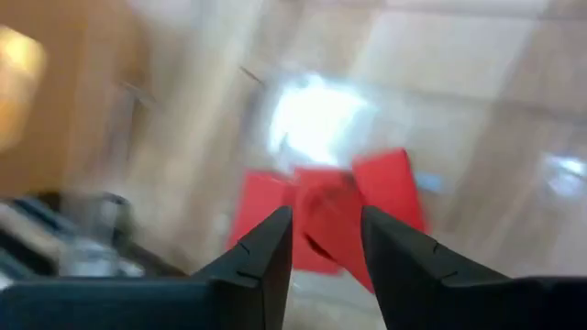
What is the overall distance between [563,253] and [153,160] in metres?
0.28

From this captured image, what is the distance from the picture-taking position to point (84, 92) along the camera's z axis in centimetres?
19.8

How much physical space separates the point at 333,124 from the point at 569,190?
0.14 m

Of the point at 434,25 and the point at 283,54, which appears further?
the point at 283,54

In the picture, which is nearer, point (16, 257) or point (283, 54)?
point (283, 54)

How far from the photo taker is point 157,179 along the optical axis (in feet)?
0.77

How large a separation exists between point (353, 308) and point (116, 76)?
242 millimetres

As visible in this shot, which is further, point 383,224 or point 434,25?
point 434,25

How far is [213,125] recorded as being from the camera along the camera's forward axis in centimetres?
22.0

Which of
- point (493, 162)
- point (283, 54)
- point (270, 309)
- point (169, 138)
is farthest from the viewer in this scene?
point (169, 138)

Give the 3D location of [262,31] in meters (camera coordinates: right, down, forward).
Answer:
(-0.023, -0.095, 0.206)

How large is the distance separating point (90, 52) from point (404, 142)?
0.21 metres

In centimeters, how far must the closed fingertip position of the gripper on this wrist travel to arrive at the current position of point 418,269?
4.7

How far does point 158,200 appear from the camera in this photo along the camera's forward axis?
0.774 ft

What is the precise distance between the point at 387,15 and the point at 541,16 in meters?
0.08

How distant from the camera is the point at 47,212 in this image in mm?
241

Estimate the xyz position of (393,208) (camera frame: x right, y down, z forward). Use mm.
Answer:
(52, 22, 157)

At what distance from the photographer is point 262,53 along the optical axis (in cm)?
20.7

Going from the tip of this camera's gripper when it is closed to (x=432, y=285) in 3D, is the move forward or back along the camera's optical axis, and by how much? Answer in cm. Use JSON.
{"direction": "back", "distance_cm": 4.9}

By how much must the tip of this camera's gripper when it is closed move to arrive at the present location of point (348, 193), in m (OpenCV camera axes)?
(0.019, -0.005, 0.052)

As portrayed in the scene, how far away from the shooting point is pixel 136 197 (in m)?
0.24

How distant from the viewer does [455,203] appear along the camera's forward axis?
0.18m

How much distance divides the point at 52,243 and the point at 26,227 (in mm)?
30

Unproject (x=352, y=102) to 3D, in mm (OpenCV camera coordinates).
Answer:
(37, -43, 195)

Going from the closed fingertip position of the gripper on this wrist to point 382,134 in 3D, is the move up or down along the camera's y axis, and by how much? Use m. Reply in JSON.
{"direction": "up", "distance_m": 0.041}

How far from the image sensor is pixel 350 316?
0.20 meters

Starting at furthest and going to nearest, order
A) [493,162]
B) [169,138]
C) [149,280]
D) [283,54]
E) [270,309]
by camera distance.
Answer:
[169,138]
[283,54]
[493,162]
[270,309]
[149,280]
